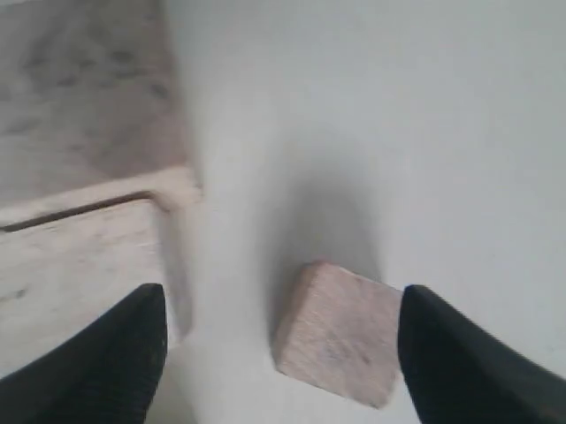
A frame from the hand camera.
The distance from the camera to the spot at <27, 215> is 16.9 cm.
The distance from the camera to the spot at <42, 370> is 7.5 cm.
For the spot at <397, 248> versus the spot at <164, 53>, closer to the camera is the spot at <164, 53>.
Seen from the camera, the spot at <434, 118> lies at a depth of 25.7 cm.
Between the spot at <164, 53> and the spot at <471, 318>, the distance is 20.5 cm.
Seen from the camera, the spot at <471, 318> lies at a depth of 23.9 cm.
